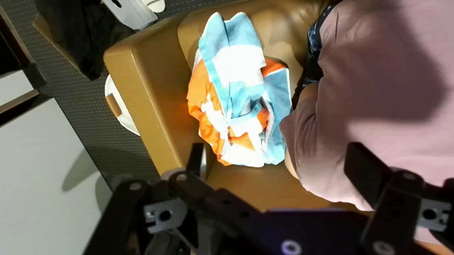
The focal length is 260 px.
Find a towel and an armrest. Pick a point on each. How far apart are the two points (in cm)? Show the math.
Towel: at (238, 89), depth ≈ 77.1 cm
Armrest: at (145, 60), depth ≈ 69.4 cm
Offset in the image plane ≈ 26.0 cm
Depth offset = 77.1 − 69.4 = 7.7 cm
Straight-line distance = √(offset in the image plane² + depth offset²) = √(26.0² + 7.7²) = 27.1 cm
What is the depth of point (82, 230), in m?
1.928
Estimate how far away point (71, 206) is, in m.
1.871
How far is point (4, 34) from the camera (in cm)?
155.5
